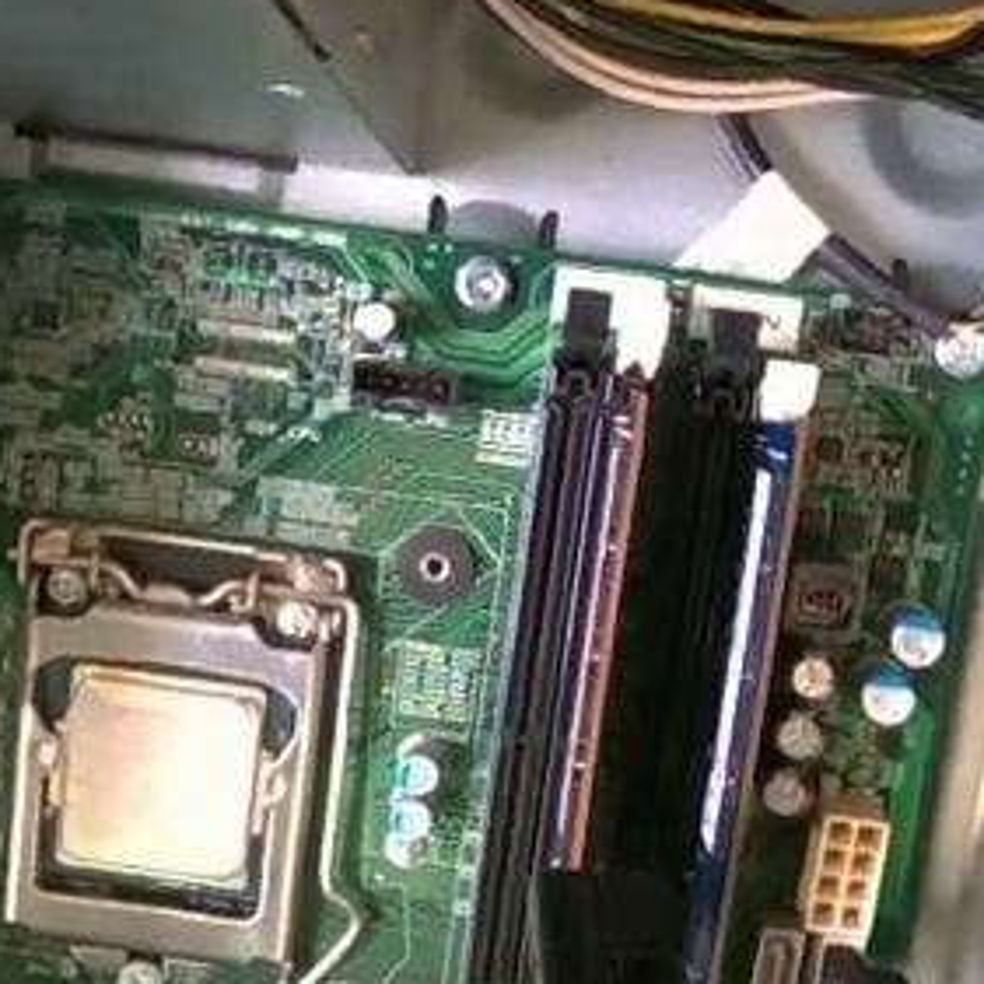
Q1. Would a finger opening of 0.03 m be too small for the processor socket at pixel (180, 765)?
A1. Yes.

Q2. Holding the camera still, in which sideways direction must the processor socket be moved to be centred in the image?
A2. Right.

